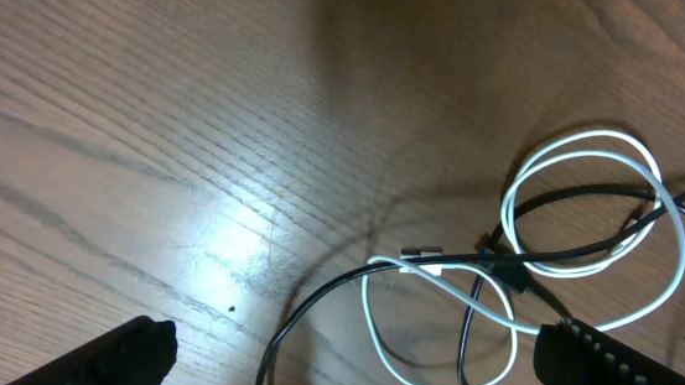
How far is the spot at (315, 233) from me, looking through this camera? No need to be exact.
24 cm
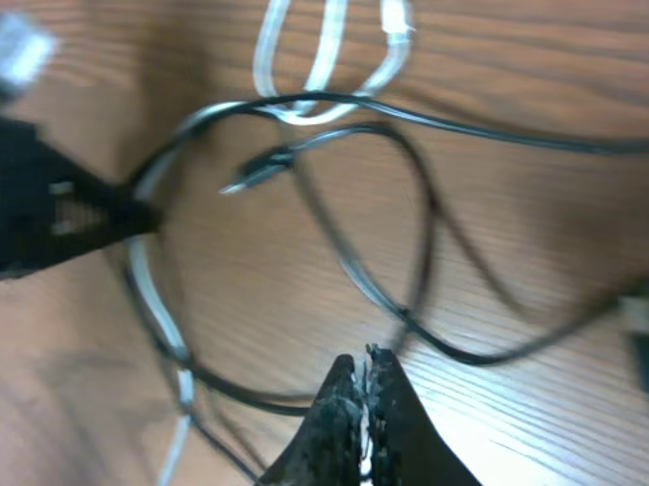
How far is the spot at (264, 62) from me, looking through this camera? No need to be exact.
27 cm
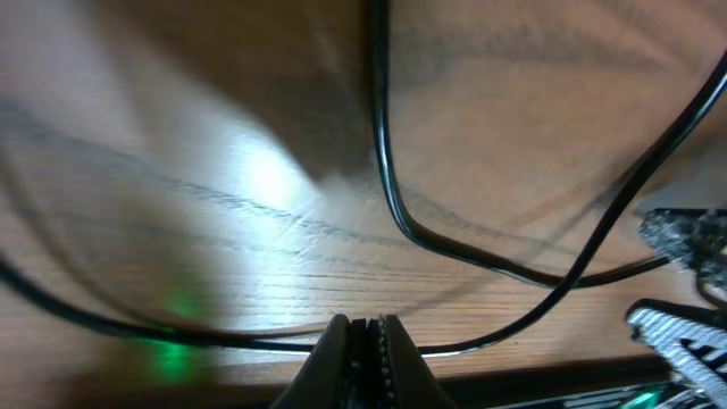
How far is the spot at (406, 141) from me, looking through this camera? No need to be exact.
10 cm
